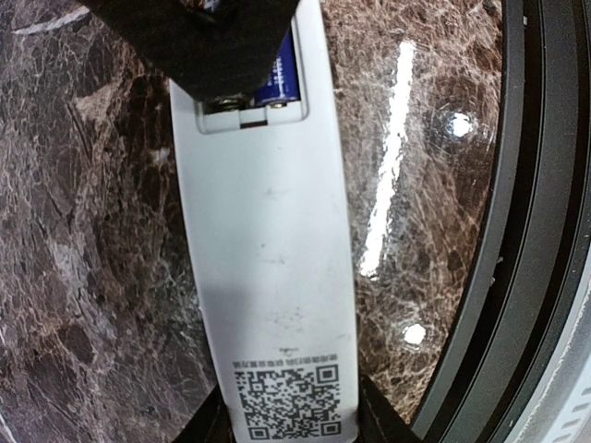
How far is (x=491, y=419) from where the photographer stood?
9.7cm

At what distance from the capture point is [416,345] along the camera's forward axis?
92mm

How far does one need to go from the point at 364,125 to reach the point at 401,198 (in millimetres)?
23

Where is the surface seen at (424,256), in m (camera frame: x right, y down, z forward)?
(0.040, 0.010, 0.087)

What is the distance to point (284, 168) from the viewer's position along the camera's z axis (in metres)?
0.063

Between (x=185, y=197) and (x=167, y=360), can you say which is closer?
(x=185, y=197)

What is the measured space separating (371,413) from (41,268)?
4.62 inches

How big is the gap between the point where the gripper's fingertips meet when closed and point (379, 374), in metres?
0.028

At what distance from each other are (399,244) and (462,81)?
0.175 ft

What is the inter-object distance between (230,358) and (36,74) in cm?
11.5

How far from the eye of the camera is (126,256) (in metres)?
0.089

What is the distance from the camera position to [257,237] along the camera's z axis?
0.214ft

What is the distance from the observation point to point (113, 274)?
0.090 meters

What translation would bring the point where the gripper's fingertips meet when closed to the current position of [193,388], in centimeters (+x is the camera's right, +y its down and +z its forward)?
(-3.5, 0.3, 0.3)

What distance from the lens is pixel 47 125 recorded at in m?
0.083

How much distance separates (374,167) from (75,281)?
0.337 ft

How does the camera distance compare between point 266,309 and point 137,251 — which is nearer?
point 266,309

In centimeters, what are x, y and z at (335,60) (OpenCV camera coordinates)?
(1.3, -4.5, 7.9)

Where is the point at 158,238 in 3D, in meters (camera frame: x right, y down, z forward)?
(-0.038, 0.005, 0.088)

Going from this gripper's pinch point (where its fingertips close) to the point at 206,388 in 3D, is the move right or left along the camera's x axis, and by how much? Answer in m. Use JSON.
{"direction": "left", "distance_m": 0.030}

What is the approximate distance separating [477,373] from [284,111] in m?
0.110

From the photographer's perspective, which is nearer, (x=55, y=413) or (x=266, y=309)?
(x=266, y=309)

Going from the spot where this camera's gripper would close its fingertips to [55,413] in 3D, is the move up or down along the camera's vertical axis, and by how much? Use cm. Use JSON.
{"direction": "down", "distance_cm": 3.5}

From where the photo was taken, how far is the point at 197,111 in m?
0.062

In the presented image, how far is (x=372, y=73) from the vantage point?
8.0cm
